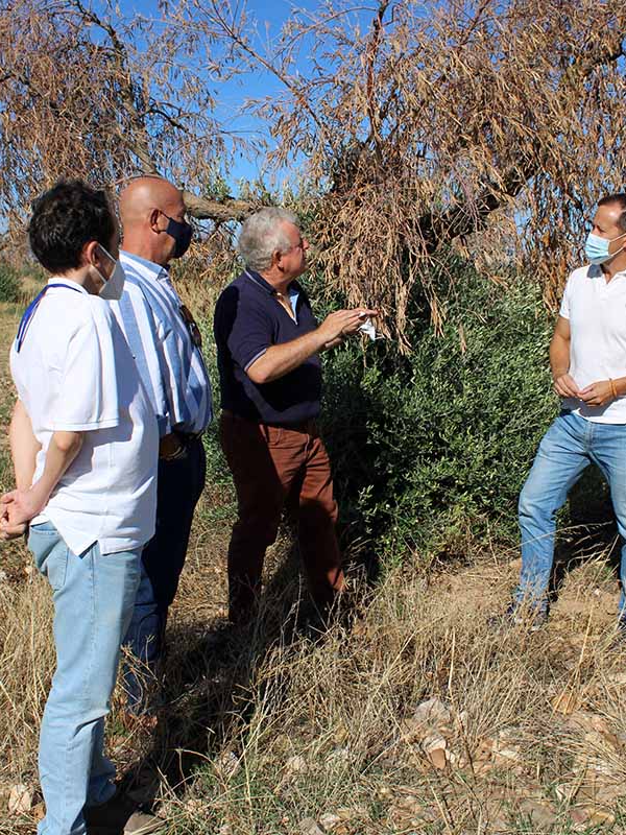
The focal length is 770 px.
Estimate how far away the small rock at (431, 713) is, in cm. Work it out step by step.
Endpoints: (412, 714), (451, 714)
Real size ≈ 15.5 cm
Size in pixels = 451 − 412 = 39 px
Depth = focal length × real size / size in pixels = 770 × 15.5 / 39 = 306.0 cm
